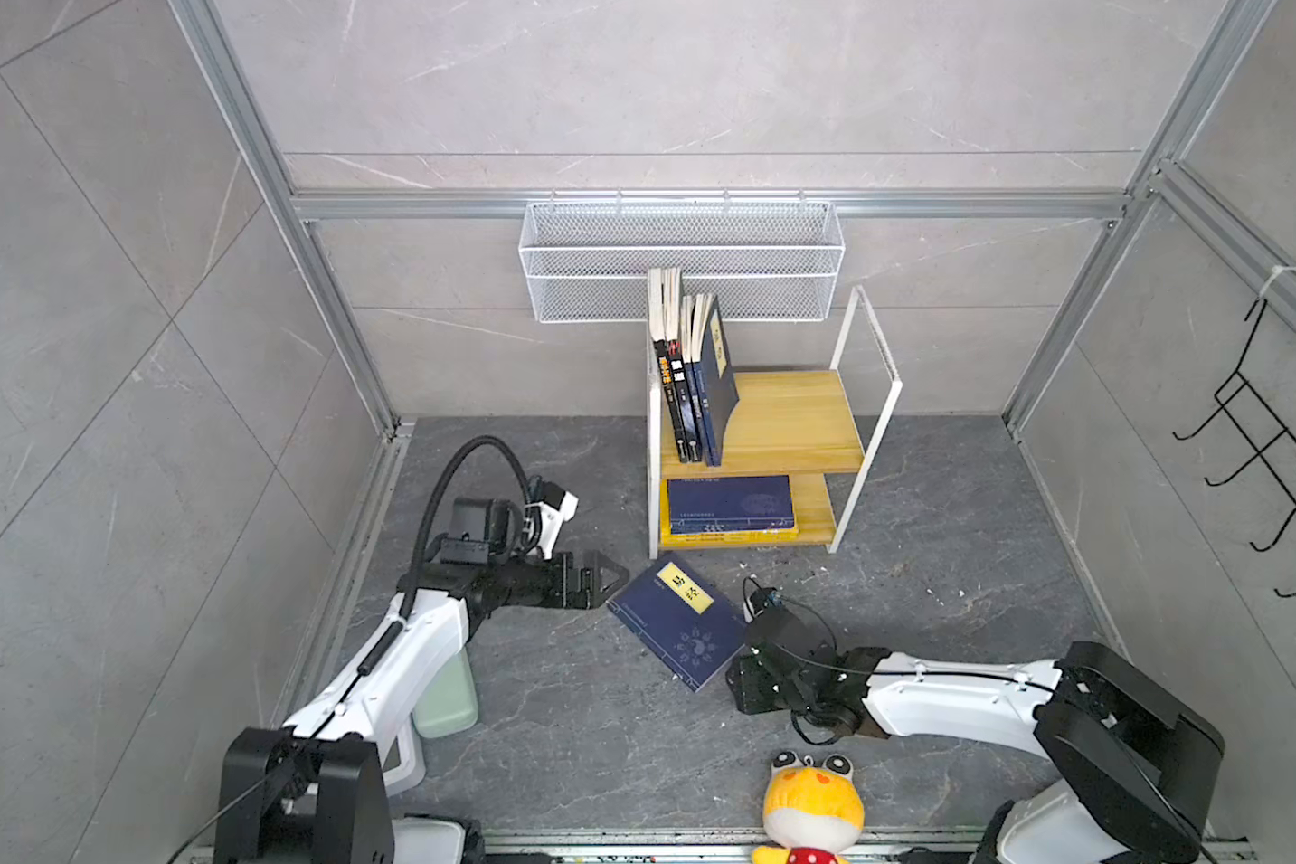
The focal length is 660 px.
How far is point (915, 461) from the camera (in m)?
1.178
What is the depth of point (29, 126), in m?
0.579
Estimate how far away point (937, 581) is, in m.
1.018
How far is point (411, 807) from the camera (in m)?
0.808
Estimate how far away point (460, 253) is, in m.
1.011
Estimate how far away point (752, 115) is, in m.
0.862
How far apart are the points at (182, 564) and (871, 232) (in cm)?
101.2
